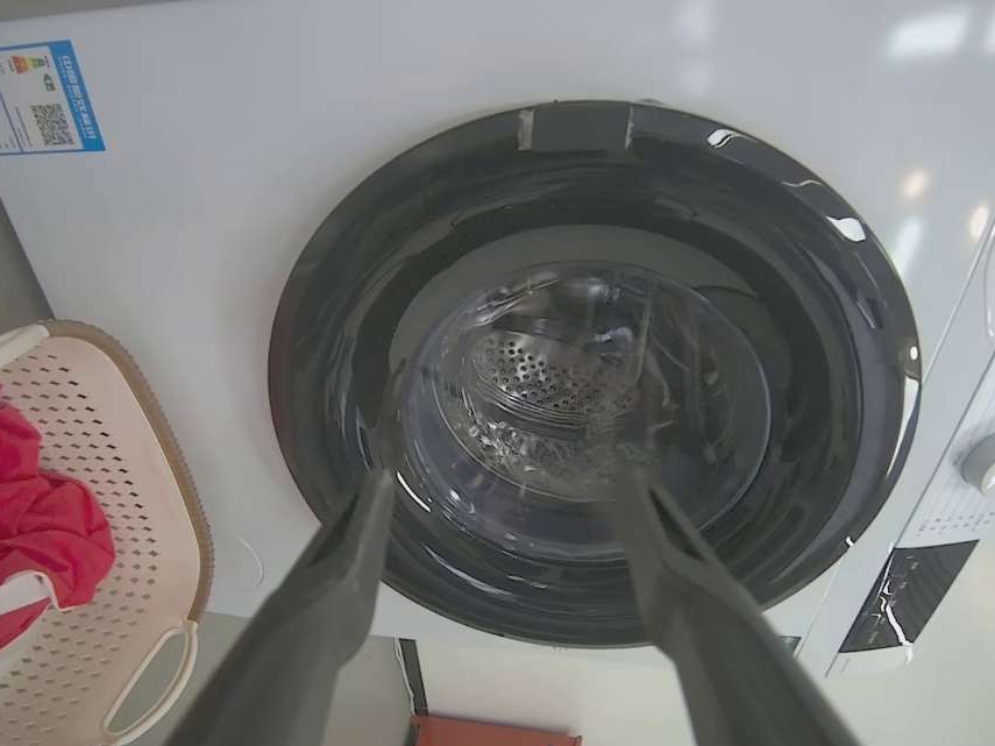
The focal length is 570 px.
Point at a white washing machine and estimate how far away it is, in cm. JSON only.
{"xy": [520, 248], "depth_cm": 41.0}
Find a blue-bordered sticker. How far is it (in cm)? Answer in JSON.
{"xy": [19, 83], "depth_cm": 40.0}
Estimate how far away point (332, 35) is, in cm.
36.4
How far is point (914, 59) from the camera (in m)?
0.34
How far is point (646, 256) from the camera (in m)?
0.40
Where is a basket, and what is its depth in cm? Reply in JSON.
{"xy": [40, 740], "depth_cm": 43.4}
